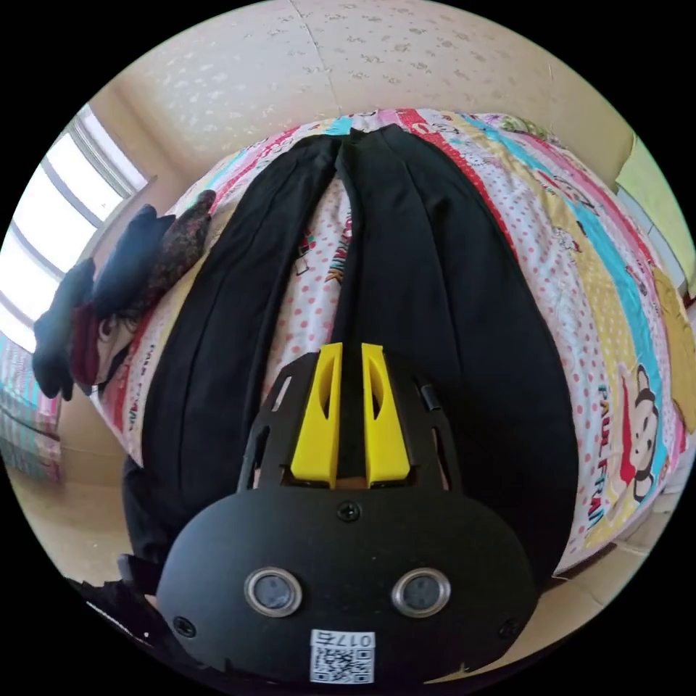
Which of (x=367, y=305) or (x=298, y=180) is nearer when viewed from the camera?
(x=367, y=305)

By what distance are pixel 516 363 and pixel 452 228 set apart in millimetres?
188

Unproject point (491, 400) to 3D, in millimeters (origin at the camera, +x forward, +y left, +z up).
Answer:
(142, -120, -39)

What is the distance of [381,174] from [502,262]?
0.299m

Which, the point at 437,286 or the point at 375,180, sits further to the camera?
the point at 375,180

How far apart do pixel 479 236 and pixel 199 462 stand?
17.31 inches

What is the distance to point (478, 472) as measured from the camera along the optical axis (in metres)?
0.125

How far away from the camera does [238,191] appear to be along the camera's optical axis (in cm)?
43.3

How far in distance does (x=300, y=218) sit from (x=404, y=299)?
0.803 feet

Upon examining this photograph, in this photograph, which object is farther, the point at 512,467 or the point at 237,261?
the point at 237,261

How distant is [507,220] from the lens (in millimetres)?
214

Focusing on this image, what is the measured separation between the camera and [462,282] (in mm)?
187

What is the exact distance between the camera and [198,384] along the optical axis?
21.7cm

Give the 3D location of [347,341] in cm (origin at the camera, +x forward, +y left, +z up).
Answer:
(19.9, 0.1, 1.2)

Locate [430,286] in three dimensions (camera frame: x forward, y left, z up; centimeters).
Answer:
(19.7, -8.6, 7.1)

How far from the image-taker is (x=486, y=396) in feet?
0.473

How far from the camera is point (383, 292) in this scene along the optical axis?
0.694ft

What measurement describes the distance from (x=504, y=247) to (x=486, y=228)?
3.5 centimetres

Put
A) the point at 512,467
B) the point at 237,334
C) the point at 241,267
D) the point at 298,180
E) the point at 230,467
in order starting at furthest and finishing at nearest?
the point at 298,180
the point at 241,267
the point at 237,334
the point at 230,467
the point at 512,467

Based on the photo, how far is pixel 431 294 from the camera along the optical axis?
193 millimetres

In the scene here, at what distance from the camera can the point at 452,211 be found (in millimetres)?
223

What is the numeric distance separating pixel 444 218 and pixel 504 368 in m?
0.213

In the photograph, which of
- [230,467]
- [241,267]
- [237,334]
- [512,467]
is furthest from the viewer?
[241,267]
